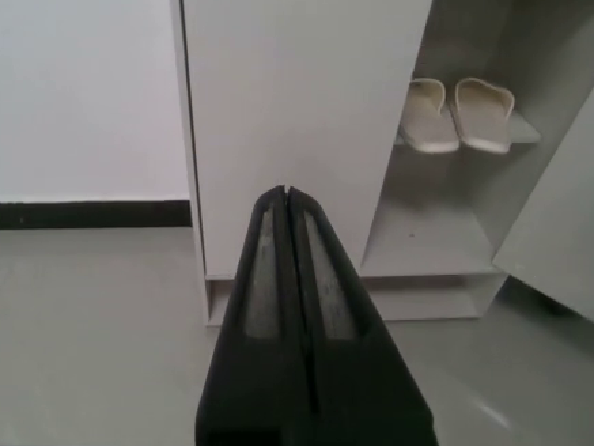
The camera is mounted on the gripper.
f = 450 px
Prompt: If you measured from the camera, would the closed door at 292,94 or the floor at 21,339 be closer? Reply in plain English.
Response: Measured from the camera, the closer of the closed door at 292,94 and the floor at 21,339 is the closed door.

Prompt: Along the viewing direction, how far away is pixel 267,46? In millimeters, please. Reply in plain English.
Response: Looking through the camera, pixel 267,46 is about 512 mm away.

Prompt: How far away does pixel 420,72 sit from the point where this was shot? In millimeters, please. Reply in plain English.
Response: Along the camera's viewing axis, pixel 420,72 is 893 mm out.

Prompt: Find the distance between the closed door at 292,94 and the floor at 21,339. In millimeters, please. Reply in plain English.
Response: Taking depth into account, the closed door at 292,94 and the floor at 21,339 are 727 mm apart.

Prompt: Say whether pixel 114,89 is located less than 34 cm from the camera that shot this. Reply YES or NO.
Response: NO.

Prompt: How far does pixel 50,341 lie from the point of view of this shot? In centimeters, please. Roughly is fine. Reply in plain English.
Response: Along the camera's viewing axis, pixel 50,341 is 84 cm out.

